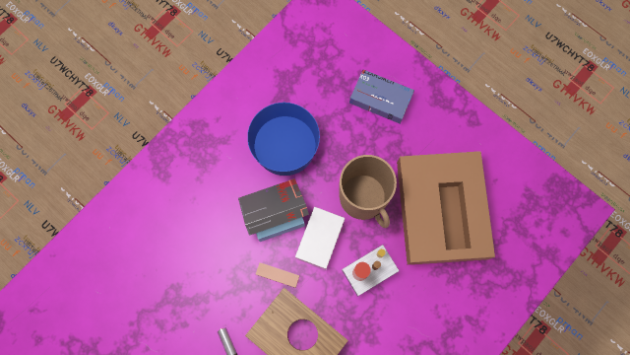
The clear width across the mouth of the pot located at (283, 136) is 0.132m.
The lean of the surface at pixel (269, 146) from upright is 90°.
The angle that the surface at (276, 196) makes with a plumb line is 47°.
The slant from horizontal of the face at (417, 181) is 0°.
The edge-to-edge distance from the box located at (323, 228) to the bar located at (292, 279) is 0.027m.
